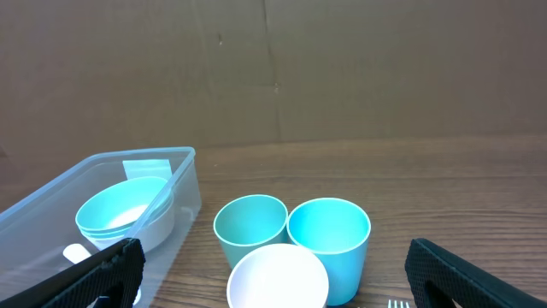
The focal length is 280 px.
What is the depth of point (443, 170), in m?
0.46
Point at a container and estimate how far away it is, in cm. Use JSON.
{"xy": [38, 228], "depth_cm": 34.7}
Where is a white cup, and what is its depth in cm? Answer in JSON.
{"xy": [278, 276], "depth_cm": 22.3}
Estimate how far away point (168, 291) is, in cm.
31.3
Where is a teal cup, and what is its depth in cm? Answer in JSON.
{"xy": [329, 222], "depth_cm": 29.5}
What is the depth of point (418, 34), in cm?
49.4
